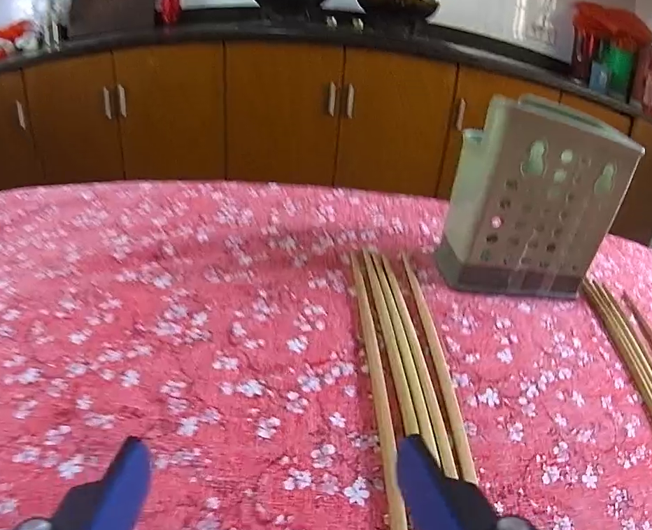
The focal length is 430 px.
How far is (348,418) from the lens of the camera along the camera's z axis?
20.5 centimetres

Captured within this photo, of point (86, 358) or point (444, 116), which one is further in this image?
point (444, 116)

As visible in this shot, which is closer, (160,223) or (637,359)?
(637,359)

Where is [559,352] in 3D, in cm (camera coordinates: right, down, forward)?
(16.6, 5.4, 26.8)

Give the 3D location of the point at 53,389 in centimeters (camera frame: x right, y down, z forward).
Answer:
(-14.6, 6.3, 19.1)

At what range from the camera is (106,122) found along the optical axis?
1360mm

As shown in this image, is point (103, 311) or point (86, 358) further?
point (103, 311)

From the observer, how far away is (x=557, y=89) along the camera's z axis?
1.350 metres

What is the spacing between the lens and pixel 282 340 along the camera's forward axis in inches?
9.72

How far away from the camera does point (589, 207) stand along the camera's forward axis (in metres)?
0.283

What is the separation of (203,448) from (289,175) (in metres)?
1.414

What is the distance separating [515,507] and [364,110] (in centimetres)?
140.3

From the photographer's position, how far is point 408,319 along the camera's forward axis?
27.2 centimetres

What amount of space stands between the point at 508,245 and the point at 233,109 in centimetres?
128.1

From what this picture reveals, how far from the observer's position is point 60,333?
0.228m

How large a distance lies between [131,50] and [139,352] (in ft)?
4.568

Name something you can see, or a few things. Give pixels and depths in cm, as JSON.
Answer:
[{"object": "table", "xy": [82, 328], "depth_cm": 23.4}, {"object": "perforated utensil holder", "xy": [537, 217], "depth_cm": 28.6}]

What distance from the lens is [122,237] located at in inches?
12.76
